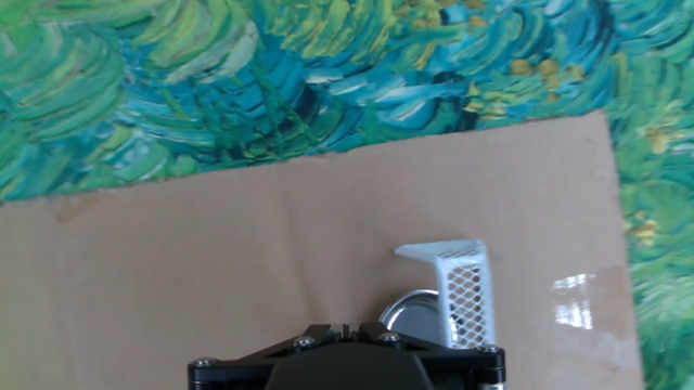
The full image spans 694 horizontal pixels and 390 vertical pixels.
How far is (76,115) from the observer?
0.250 meters

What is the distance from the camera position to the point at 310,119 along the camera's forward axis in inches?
11.04

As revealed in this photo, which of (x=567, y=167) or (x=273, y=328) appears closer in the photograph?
(x=273, y=328)

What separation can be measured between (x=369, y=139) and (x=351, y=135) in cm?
1.1

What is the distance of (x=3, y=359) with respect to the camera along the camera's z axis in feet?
0.770

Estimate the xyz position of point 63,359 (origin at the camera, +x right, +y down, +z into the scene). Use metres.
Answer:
(-0.142, 0.077, 0.242)

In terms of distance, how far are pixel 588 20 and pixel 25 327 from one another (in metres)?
0.378

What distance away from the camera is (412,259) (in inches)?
11.47

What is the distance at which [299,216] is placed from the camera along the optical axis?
0.275m

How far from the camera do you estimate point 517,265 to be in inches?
12.16

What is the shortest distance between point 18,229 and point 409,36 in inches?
9.24

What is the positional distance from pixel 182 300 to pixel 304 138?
11.0 cm

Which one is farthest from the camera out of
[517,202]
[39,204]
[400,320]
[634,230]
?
[634,230]

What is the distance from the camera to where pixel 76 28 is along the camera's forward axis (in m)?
0.251

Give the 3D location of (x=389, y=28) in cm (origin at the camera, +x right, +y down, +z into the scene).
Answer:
(2.3, -10.4, 29.4)

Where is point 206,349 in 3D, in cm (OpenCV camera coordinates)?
(-7.6, 7.8, 26.0)

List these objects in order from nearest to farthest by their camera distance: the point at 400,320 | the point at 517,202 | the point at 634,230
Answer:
the point at 400,320, the point at 517,202, the point at 634,230

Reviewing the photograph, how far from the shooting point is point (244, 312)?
265 millimetres

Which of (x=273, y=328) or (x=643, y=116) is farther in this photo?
(x=643, y=116)

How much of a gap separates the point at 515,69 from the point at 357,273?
16.6 cm

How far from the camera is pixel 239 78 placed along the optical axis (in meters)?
0.271

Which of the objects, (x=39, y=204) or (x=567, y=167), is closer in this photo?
(x=39, y=204)

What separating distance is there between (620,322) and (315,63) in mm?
262
